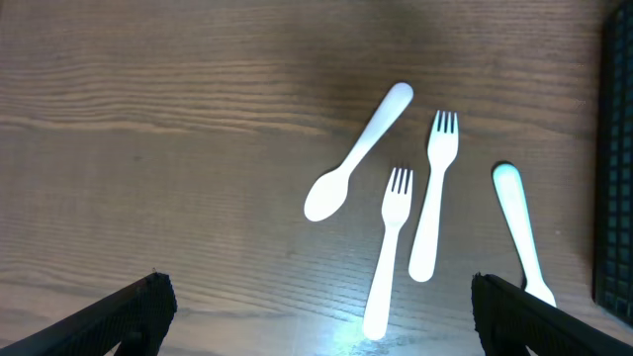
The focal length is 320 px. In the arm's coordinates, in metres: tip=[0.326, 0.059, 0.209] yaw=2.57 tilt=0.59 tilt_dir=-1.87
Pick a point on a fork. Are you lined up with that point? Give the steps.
Fork: pixel (445, 130)
Where the gripper would land: (357, 239)
Error right in the image ≈ 0.083 m
Error up in the image ≈ 0.103 m
Image right, in the arm's axes = (cos(yaw), sin(yaw)) = (cos(2.57), sin(2.57)) = (-0.841, 0.541)
Image up, in the arm's axes = (-sin(yaw), cos(yaw)) = (-0.541, -0.841)
Move = error right × image right + error up × image up = 0.083 × (-0.841, 0.541) + 0.103 × (-0.541, -0.841) = (-0.126, -0.042) m
Goal = tip + move = (0.326, 0.059) + (-0.126, -0.042) = (0.200, 0.017) m
Length of the move = √((-0.126)² + (-0.042)²) = 0.133 m
Lined up (within 0.02 m)? 0.133 ≥ 0.02, so no
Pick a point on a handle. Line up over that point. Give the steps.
Handle: pixel (425, 242)
Where the gripper would land: (357, 239)
Error right in the image ≈ 0.063 m
Error up in the image ≈ -0.002 m
Image right, in the arm's axes = (cos(yaw), sin(yaw)) = (cos(2.57), sin(2.57)) = (-0.841, 0.541)
Image up, in the arm's axes = (-sin(yaw), cos(yaw)) = (-0.541, -0.841)
Move = error right × image right + error up × image up = 0.063 × (-0.841, 0.541) + (-0.002) × (-0.541, -0.841) = (-0.052, 0.036) m
Goal = tip + move = (0.326, 0.059) + (-0.052, 0.036) = (0.274, 0.095) m
Length of the move = √((-0.052)² + 0.036²) = 0.063 m
Lined up already (within 0.02 m)? 0.063 ≥ 0.02, so no
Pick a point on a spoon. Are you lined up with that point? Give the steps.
Spoon: pixel (328, 192)
Where the gripper would land: (357, 239)
Error right in the image ≈ -0.028 m
Error up in the image ≈ 0.045 m
Image right, in the arm's axes = (cos(yaw), sin(yaw)) = (cos(2.57), sin(2.57)) = (-0.841, 0.541)
Image up, in the arm's axes = (-sin(yaw), cos(yaw)) = (-0.541, -0.841)
Move = error right × image right + error up × image up = -0.028 × (-0.841, 0.541) + 0.045 × (-0.541, -0.841) = (-0.001, -0.053) m
Goal = tip + move = (0.326, 0.059) + (-0.001, -0.053) = (0.325, 0.006) m
Length of the move = √((-0.001)² + (-0.053)²) = 0.053 m
Lined up (within 0.02 m)? 0.053 ≥ 0.02, so no
